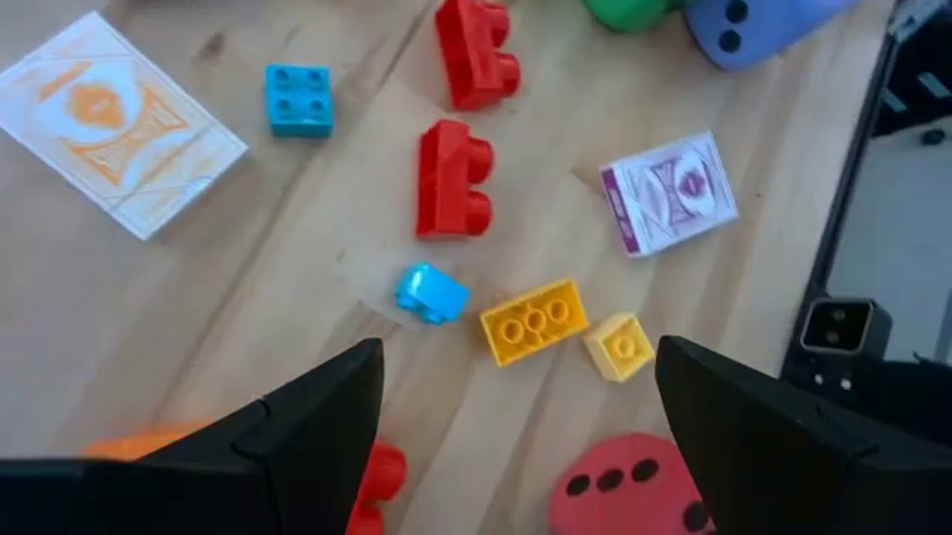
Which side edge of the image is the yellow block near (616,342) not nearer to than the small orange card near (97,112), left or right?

left

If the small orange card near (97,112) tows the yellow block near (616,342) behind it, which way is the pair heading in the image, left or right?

left

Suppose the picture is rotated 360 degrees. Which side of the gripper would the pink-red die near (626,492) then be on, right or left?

right

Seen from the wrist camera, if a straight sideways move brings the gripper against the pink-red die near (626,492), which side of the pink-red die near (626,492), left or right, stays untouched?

right

